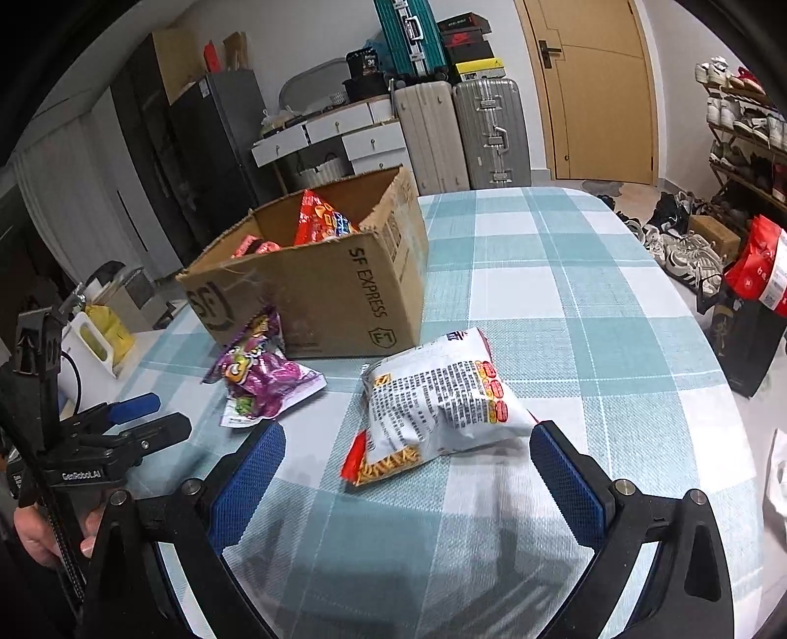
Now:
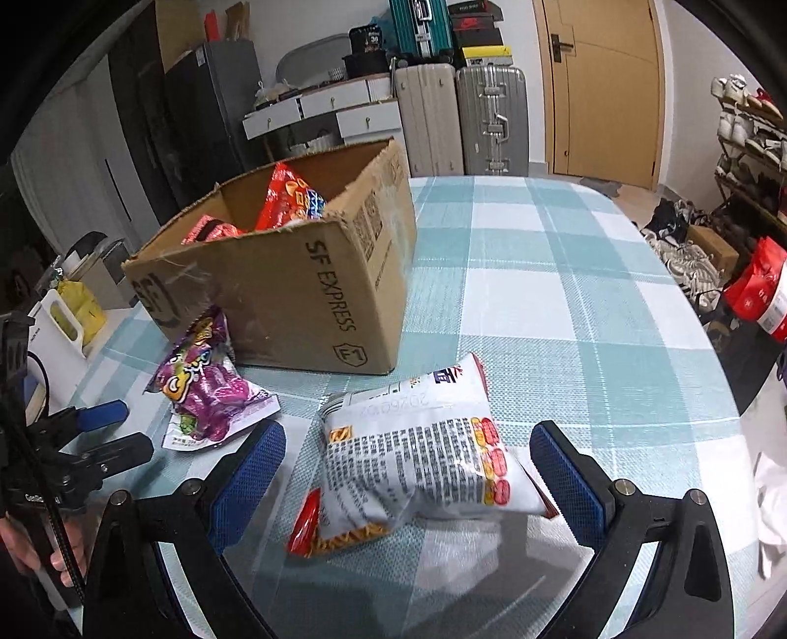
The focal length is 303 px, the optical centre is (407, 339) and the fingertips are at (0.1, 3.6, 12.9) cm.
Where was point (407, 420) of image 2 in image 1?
[430, 365]
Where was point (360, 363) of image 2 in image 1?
[390, 345]
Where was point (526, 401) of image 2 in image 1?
[524, 364]
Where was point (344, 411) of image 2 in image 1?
[383, 365]
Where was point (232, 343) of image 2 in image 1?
[283, 336]
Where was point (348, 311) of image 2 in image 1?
[381, 300]
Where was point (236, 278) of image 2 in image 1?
[288, 282]
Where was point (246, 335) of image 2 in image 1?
[294, 330]
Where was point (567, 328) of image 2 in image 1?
[558, 308]
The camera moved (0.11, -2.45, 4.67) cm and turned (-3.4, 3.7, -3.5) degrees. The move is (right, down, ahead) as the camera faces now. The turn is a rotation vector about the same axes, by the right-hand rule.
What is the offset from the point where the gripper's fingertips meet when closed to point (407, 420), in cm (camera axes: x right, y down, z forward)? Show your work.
Match in image 1: (430, 365)
Lens distortion: small
Corrected for the turn = (430, 365) rotated by (3.4, -3.7, 3.5) degrees = (409, 348)
Disparity in y = 348 − 420 = -72 px
Pixels from centre = 348 − 339 = 9 px
Depth = (focal length × move down − pixels from centre × move ahead) ÷ disparity = (303 × (-2.45) − 9 × 4.67) ÷ (-72) = (-742.35 − 42.03) ÷ (-72) = -784.38 ÷ (-72) = 10.9 cm
Right of the camera = (x − centre x) × depth ÷ focal length = (407 − 407) × 10.9 ÷ 303 = 0.0 cm
Down from the camera = (y − centre y) × depth ÷ focal length = (420 − 339) × 10.9 ÷ 303 = 2.9 cm
Offset = (right, down, depth) − fingertips = (0.0, 2.9, 10.9) − (0.1, 3.6, 12.9) = (-0.1, -0.7, -2.0) cm
Between the fingers? maybe
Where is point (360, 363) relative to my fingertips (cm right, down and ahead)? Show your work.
Match in image 1: (390, 345)
Lens distortion: small
Corrected for the turn = (390, 345) rotated by (3.4, -3.7, 3.5) degrees = (370, 325)
Disparity in y = 325 − 363 = -38 px
Pixels from centre = 325 − 339 = -14 px
Depth = (focal length × move down − pixels from centre × move ahead) ÷ disparity = (303 × (-2.45) − (-14) × 4.67) ÷ (-38) = (-742.35 − (-65.38)) ÷ (-38) = -676.97 ÷ (-38) = 17.8 cm
Right of the camera = (x − centre x) × depth ÷ focal length = (360 − 407) × 17.8 ÷ 303 = -2.8 cm
Down from the camera = (y − centre y) × depth ÷ focal length = (363 − 339) × 17.8 ÷ 303 = 1.4 cm
Offset = (right, down, depth) − fingertips = (-2.8, 1.4, 17.8) − (0.1, 3.6, 12.9) = (-2.9, -2.2, 4.9) cm
Between the fingers? no
